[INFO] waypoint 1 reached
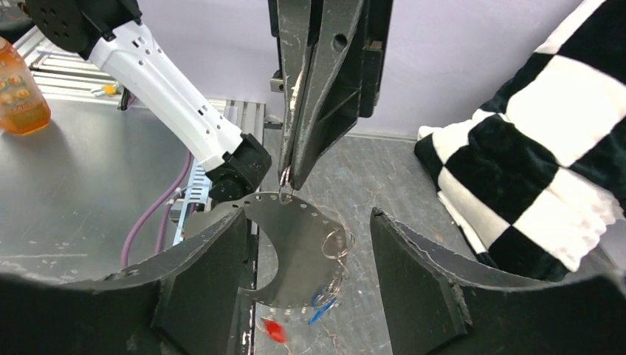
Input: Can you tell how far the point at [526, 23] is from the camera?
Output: 65.1 centimetres.
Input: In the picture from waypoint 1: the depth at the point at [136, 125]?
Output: 64.3 centimetres.
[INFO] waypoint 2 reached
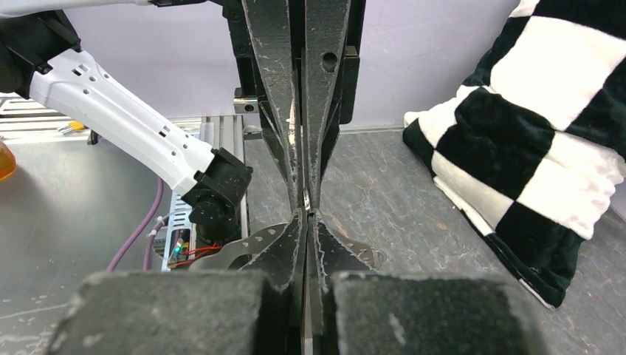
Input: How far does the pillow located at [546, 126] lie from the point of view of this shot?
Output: 46.9 centimetres.
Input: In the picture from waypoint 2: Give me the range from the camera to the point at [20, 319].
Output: 40.4 centimetres.
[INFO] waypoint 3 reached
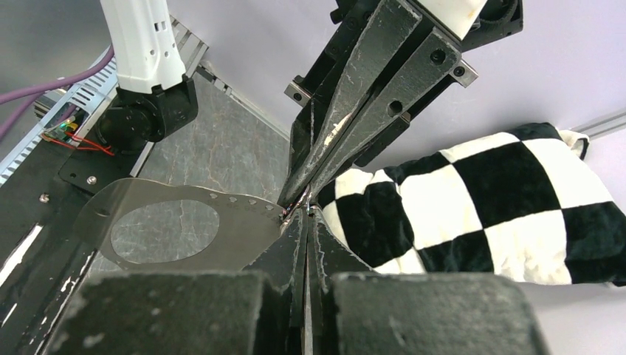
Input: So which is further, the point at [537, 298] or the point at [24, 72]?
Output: The point at [537, 298].
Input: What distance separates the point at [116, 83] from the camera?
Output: 49.3 centimetres.
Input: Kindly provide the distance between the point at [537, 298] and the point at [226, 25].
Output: 86.3 centimetres.
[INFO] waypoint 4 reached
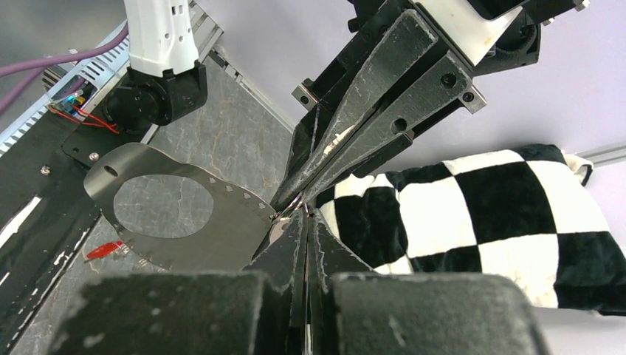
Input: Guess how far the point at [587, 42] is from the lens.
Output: 56.0 centimetres.
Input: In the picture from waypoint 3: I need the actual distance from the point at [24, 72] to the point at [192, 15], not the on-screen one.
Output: 32.4 centimetres.
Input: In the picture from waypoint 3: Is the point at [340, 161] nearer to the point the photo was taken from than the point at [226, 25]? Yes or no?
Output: Yes.
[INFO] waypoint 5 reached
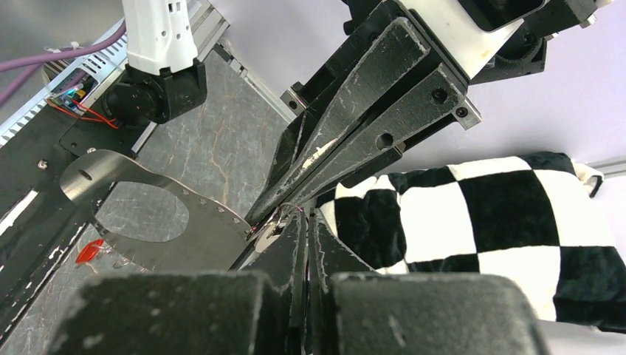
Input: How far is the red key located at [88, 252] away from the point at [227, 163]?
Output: 25.6 centimetres.
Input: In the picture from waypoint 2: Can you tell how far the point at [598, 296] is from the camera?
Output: 49.3 centimetres.
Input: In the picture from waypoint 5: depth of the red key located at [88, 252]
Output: 38.4 centimetres.
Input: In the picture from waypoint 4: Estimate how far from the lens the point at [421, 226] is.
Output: 62.5 centimetres.
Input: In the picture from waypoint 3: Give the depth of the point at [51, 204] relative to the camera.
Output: 37.2 centimetres.
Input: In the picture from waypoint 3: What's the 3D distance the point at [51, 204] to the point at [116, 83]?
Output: 21.5 centimetres.
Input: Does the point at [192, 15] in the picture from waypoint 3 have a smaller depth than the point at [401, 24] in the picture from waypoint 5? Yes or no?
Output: No.
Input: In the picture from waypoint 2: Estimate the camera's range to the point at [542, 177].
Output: 47.4 centimetres.
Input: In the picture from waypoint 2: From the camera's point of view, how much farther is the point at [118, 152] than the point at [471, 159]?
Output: 8.6 centimetres.
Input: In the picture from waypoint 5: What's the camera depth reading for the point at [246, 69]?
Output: 69.6 centimetres.
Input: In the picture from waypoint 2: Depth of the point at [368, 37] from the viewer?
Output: 65.2 centimetres.
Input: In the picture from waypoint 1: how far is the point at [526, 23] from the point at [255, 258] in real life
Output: 70.8 centimetres.
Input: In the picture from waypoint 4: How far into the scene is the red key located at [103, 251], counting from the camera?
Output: 39.5 centimetres.
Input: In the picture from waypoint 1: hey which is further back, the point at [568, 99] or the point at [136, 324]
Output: The point at [568, 99].
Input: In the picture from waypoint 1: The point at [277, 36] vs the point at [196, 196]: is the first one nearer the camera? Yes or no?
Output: Yes.
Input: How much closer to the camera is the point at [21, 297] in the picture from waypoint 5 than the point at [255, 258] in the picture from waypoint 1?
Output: 17.0 centimetres.
